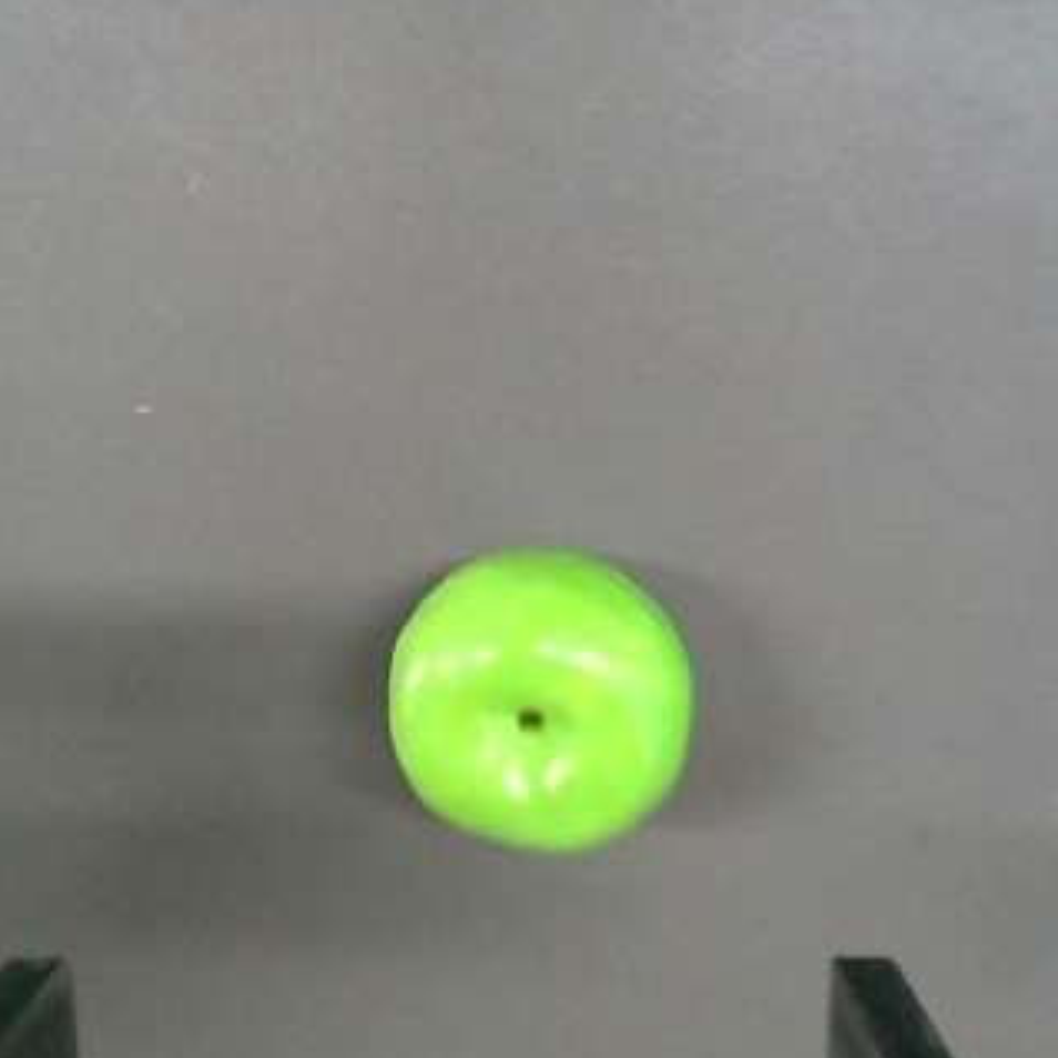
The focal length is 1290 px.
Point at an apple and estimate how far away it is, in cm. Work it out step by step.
Pixel: (543, 680)
Opposite edges: (390, 700), (690, 700)
Size in pixels = 690 - 390 = 300 px
Physical size ≈ 7.5 cm
Depth = focal length × physical size / size in pixels = 1290 × 7.5 / 300 = 32.2 cm
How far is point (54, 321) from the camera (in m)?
0.361
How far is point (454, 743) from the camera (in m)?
0.312
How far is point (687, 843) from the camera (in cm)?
38.3
